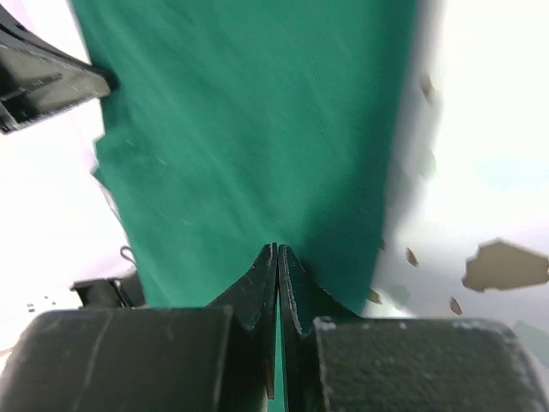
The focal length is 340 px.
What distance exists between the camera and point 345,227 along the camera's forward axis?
122 millimetres

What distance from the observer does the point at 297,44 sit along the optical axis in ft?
0.34

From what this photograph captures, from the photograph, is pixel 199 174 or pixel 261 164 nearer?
pixel 261 164

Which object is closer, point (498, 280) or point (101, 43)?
point (498, 280)

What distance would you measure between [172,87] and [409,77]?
0.14 m

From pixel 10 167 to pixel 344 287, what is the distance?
74.5 cm

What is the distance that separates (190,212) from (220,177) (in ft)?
0.16

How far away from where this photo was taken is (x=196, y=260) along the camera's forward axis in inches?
8.76

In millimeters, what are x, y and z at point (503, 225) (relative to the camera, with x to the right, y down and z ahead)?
(54, 3, 82)

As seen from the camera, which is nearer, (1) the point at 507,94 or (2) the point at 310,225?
(1) the point at 507,94

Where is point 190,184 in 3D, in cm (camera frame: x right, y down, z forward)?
(-5.5, -1.6, 20.5)

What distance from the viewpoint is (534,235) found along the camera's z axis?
0.254 feet

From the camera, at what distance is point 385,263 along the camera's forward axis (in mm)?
121

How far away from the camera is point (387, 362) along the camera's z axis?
1.21 inches

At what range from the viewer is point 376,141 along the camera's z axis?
9.8 centimetres

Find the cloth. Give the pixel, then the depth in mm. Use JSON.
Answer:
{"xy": [257, 129], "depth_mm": 138}

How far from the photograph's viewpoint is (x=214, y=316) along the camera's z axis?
3.4cm

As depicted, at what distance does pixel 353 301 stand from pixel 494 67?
99 millimetres
